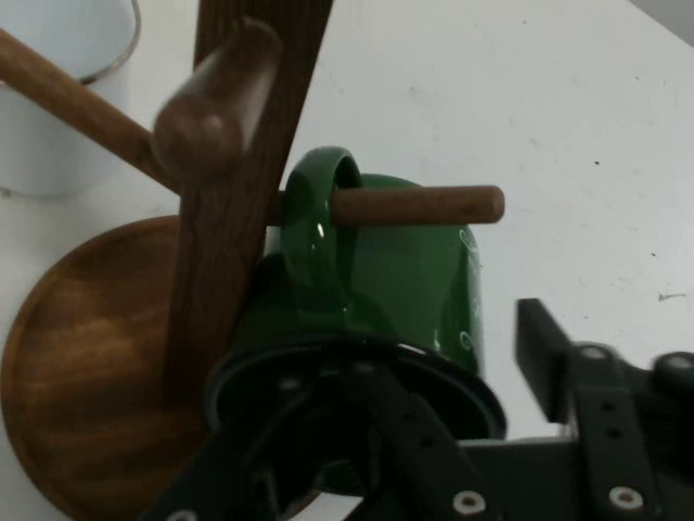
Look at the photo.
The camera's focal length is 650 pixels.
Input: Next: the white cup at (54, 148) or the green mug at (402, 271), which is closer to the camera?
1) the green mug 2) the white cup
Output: 1
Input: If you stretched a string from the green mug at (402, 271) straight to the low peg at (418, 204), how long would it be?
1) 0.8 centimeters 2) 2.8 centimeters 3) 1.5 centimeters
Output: 2
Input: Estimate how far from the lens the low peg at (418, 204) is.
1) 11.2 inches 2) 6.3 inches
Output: 2
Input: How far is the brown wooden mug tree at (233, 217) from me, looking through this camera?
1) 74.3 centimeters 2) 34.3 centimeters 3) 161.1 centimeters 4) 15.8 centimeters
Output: 4
